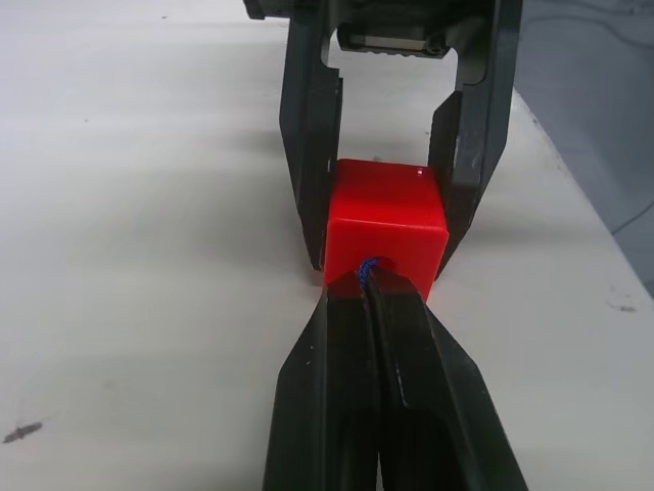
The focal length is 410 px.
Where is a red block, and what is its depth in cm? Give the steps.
Position in the image: (386, 215)
Edges: (329, 218), (448, 236)
Span in the image = sqrt((448 - 329)**2 + (236 - 218)**2) = 120 px
Physical span ~ 2.9 cm
Distance from the camera = focal length * physical span / span in the image = 410 * 2.9 / 120 = 9.9 cm
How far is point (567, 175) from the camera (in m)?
0.166
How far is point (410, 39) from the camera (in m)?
0.121
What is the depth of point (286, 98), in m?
0.105
